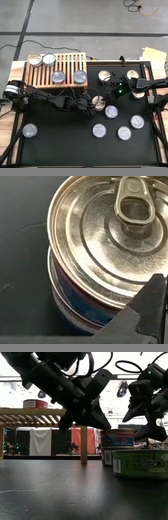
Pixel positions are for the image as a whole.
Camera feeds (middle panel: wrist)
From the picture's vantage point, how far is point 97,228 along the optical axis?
12.3 cm

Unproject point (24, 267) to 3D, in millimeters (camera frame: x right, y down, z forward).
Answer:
(-41, 5, 197)

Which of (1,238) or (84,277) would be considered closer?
(84,277)

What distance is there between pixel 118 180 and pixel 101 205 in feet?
0.063

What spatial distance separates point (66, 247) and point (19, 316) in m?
0.085

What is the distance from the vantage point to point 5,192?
0.738 ft

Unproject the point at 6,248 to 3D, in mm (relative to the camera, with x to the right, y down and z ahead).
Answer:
(-55, -9, 202)

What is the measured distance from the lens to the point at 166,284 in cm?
9.0

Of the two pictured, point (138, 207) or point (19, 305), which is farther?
point (19, 305)

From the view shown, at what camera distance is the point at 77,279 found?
0.361 feet

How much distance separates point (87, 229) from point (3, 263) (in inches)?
3.77

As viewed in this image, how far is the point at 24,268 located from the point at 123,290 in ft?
0.339

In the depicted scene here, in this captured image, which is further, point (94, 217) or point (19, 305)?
point (19, 305)

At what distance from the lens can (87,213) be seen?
4.92 inches

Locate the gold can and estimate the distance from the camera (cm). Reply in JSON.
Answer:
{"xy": [128, 231], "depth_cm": 12.3}

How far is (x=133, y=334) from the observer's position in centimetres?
5.9

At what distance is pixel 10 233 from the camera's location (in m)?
0.208

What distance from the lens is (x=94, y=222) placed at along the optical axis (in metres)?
0.124
